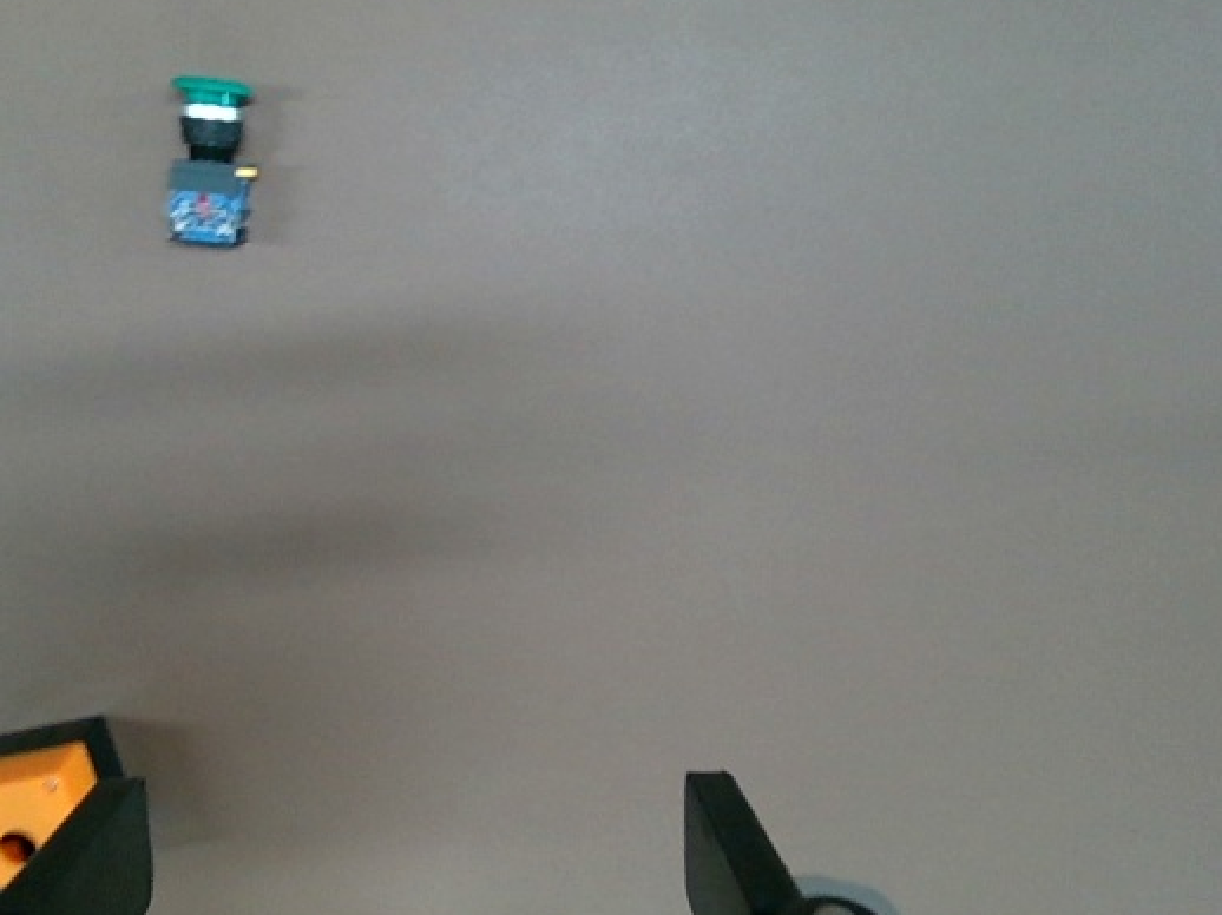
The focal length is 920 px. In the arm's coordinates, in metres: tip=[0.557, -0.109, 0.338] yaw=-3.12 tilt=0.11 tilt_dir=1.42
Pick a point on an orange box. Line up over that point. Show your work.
Orange box: at (3, 807)
Going straight down, the gripper lands at: (462, 427)
Error right in the image ≈ -0.248 m
Error up in the image ≈ -0.194 m
Image right, in the arm's axes = (cos(yaw), sin(yaw)) = (cos(-3.12), sin(-3.12)) = (-1.000, -0.022)
Image up, in the arm's axes = (-sin(yaw), cos(yaw)) = (0.022, -1.000)
Move = error right × image right + error up × image up = -0.248 × (-1.000, -0.022) + (-0.194) × (0.022, -1.000) = (0.244, 0.199) m
Target = tip + move = (0.557, -0.109) + (0.244, 0.199) = (0.801, 0.090) m
Distance to move = √(0.244² + 0.199²) = 0.315 m
Lined up to begin with (within 0.02 m)? 0.315 ≥ 0.02, so no
